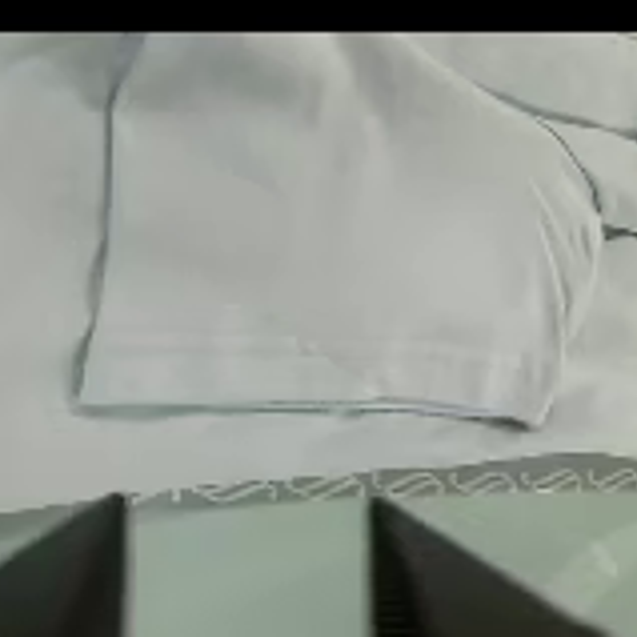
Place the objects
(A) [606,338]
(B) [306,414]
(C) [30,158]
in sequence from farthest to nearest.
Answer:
(A) [606,338] → (B) [306,414] → (C) [30,158]

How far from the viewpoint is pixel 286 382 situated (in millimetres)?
310

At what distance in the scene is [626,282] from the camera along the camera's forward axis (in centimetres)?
38.7

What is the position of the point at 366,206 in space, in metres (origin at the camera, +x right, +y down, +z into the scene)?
(0.016, -0.037, 0.324)

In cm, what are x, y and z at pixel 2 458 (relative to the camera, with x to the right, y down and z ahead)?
(-8.9, 3.9, 26.5)

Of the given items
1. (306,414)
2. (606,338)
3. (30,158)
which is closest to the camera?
(30,158)

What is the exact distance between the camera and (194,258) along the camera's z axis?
0.960 feet

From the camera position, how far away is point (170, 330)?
0.950 feet

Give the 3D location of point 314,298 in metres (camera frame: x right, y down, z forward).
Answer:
(-0.001, -0.006, 0.315)

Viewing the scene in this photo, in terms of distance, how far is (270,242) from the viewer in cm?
30.6

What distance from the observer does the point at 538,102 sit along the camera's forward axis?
0.360 meters

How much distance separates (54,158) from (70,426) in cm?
7.6

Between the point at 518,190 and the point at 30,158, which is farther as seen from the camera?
the point at 518,190

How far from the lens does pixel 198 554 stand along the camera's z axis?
0.296m

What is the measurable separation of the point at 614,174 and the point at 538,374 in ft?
0.274

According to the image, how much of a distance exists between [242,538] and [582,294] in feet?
0.540

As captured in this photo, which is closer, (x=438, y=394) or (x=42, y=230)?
(x=42, y=230)

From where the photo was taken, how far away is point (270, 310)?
30.6 centimetres

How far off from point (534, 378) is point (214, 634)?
0.152 meters

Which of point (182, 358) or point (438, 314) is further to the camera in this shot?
point (438, 314)

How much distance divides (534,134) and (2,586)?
0.305 metres

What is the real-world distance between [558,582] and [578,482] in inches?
1.58

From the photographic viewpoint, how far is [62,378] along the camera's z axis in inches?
10.74
